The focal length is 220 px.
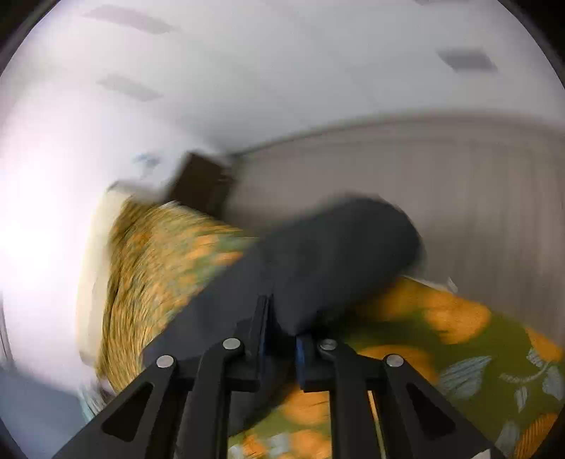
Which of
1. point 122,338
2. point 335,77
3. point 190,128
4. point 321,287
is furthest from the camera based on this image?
point 190,128

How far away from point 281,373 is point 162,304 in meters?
0.38

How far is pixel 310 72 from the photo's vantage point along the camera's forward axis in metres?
0.56

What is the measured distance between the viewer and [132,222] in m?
1.24

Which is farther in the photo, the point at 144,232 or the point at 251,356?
the point at 144,232

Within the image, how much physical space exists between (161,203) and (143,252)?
0.38 meters

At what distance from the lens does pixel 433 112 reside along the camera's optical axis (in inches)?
18.70

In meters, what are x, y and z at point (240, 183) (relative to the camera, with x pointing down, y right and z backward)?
(-0.414, -0.257, -1.443)

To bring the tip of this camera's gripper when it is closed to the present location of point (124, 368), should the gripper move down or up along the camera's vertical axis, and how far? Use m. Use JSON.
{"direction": "down", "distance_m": 0.737}

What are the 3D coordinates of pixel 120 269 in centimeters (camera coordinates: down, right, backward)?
(18.1, -109.0, -121.8)

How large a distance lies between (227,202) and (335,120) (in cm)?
94.6

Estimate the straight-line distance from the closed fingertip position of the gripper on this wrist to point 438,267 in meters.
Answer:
0.48

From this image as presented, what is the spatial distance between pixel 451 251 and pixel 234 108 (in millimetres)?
1120

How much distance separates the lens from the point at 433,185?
0.47 meters

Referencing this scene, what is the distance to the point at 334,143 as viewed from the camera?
84.7 cm

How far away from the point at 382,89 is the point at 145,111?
1.62 m

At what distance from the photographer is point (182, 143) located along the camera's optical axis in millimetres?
1562

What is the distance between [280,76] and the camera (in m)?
0.62

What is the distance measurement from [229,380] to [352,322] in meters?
0.07

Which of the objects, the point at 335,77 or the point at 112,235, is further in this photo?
the point at 112,235

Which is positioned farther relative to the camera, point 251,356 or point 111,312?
point 111,312

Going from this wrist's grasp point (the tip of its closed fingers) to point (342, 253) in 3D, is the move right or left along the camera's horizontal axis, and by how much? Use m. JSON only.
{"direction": "right", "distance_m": 0.028}

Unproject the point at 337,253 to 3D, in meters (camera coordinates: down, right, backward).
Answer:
(0.005, 0.028, -0.098)

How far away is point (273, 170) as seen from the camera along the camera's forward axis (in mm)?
1166

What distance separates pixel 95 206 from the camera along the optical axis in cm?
124.2

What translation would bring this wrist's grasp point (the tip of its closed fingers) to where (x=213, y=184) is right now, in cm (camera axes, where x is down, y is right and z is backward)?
(-44.7, -44.1, -128.9)

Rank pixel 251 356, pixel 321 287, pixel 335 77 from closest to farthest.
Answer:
pixel 251 356
pixel 321 287
pixel 335 77
